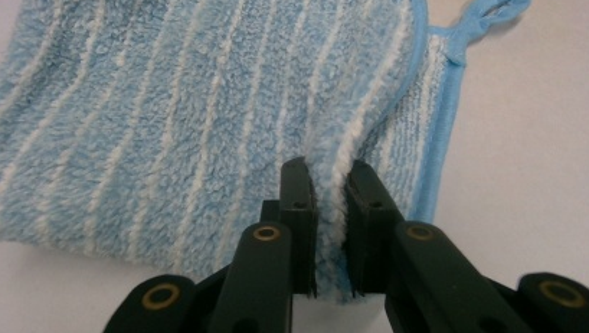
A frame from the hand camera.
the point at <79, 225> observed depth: 8.7 centimetres
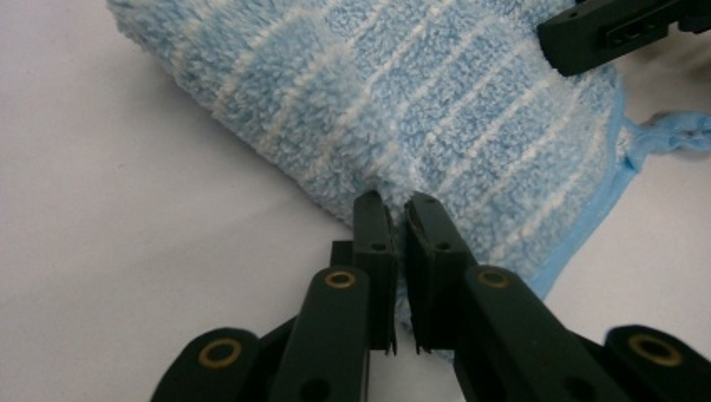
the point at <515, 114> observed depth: 13.2 centimetres
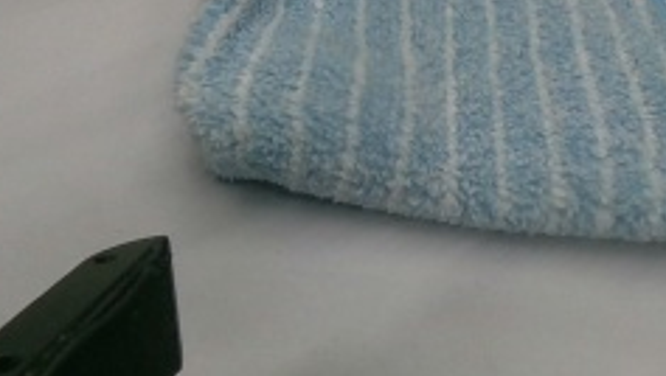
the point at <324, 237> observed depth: 16.2 centimetres
